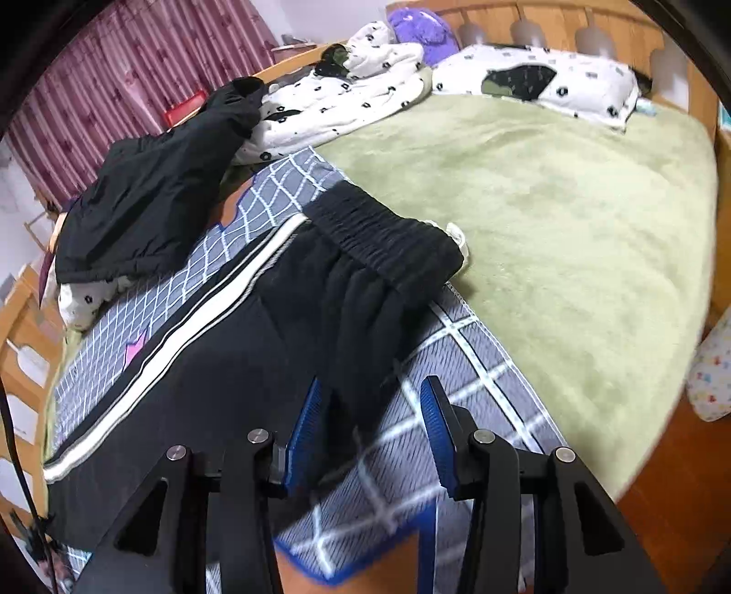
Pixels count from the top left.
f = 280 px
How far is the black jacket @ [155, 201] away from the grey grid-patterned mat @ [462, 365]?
About 53.4cm, straight-line.
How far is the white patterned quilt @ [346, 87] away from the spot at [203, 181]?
About 57.5cm, straight-line.
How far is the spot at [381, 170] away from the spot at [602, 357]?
About 34.2cm, straight-line.
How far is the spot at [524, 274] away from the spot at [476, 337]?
About 6.9cm, straight-line.
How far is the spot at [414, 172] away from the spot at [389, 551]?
About 37.2cm, straight-line.
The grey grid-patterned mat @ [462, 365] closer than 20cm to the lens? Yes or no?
yes
